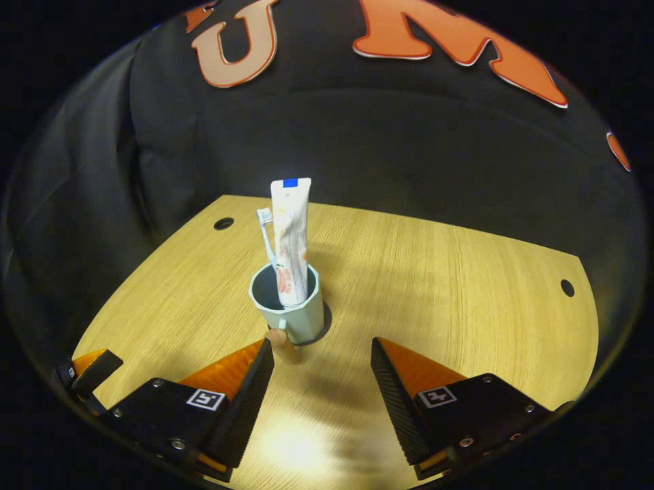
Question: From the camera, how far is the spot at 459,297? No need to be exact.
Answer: approx. 0.32 m

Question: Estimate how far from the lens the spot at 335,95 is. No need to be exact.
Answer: approx. 0.30 m

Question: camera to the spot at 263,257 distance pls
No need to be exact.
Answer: approx. 0.42 m

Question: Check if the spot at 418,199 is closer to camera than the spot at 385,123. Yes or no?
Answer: no

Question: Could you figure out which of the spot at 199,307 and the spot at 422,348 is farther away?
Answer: the spot at 199,307

